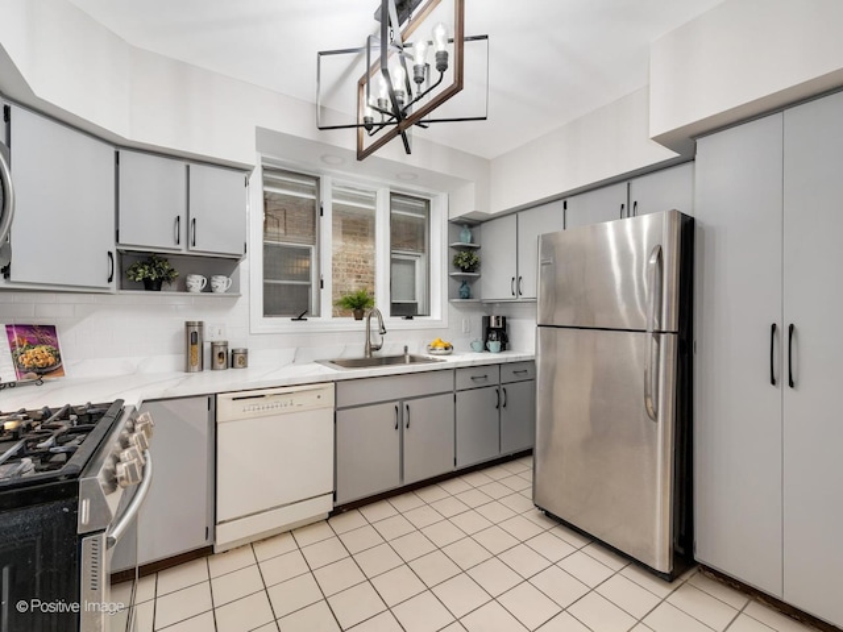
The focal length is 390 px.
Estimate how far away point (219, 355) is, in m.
2.498
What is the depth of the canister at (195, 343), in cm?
241.2
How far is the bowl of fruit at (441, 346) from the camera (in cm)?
349.6
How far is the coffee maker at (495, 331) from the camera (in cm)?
387.3
